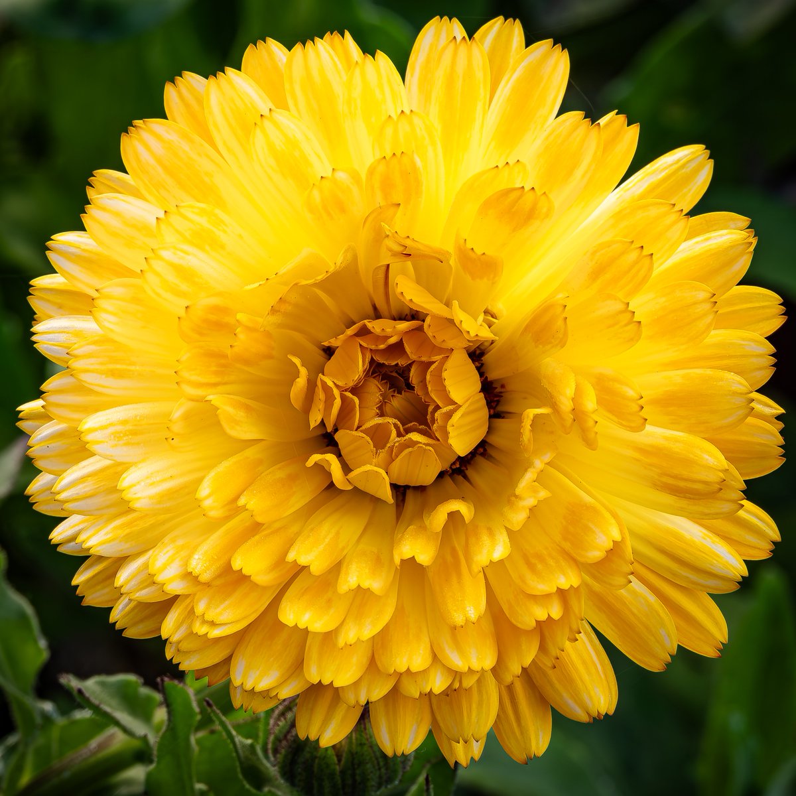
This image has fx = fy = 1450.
The estimated width of the flower center at (400,401) is 1.6 centimeters.
The yellow petal at (525,102) has a width of 0.6 centimeters.
